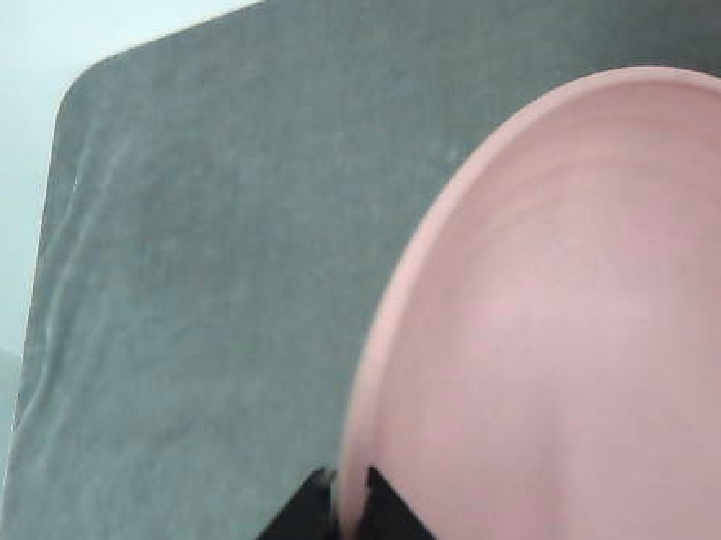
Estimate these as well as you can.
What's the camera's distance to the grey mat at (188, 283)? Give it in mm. ~577 millimeters
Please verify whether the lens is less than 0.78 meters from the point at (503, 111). Yep
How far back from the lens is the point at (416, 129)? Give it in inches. ~21.5 inches
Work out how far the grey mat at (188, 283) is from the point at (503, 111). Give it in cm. ~26.7 centimeters
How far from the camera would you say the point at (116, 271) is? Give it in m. ~0.613 meters
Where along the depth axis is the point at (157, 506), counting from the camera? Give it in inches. ~20.0 inches
